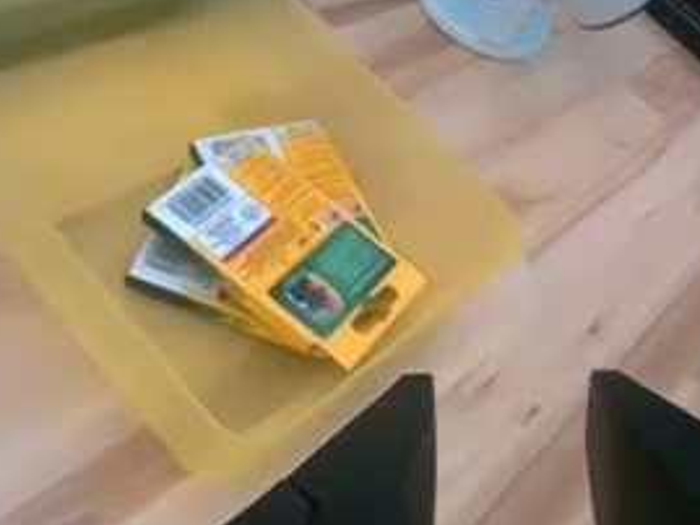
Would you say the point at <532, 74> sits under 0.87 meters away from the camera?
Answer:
yes
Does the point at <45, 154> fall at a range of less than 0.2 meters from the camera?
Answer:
no
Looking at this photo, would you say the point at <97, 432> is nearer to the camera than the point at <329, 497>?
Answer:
no
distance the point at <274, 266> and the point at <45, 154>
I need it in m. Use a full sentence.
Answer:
From the point at <274, 266> to the point at <45, 154> it is 0.128 meters.
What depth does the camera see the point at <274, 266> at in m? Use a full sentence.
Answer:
From the lens, the point at <274, 266> is about 0.393 meters away.
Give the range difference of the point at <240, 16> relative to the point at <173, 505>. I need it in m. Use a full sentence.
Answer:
The additional distance from the camera to the point at <240, 16>, beyond the point at <173, 505>, is 0.126 meters.
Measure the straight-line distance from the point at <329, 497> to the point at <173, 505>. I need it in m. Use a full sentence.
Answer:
The point at <329, 497> and the point at <173, 505> sit about 0.301 meters from each other.
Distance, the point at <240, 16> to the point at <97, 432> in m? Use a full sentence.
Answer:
The actual distance between the point at <240, 16> and the point at <97, 432> is close to 0.243 meters.
